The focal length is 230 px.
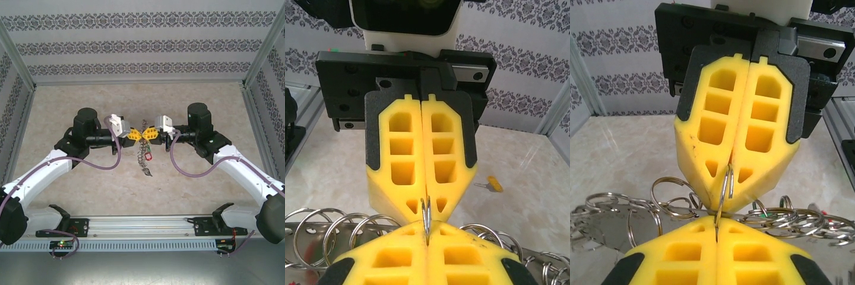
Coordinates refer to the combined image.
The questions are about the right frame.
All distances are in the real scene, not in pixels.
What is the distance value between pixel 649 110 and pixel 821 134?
552mm

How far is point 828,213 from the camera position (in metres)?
0.391

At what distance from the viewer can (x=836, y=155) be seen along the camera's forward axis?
0.497 metres

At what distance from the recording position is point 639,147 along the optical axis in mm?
603

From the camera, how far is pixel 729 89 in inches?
4.16

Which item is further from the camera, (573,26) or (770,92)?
(573,26)

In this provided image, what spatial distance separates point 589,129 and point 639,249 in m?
0.734

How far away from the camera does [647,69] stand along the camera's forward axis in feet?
2.369

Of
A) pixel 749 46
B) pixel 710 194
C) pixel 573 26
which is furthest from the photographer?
pixel 573 26

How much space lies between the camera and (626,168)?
54.2cm

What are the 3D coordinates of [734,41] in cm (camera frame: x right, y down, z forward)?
(1.0, -4.7, 10.9)

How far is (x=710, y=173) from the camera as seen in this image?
90 millimetres

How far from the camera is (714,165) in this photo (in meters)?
0.089

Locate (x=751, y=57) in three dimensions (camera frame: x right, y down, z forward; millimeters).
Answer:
(17, -37, 103)

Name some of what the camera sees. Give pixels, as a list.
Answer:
- keyring [727, 185]

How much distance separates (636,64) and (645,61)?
3.3 cm

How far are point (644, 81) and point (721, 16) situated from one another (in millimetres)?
685
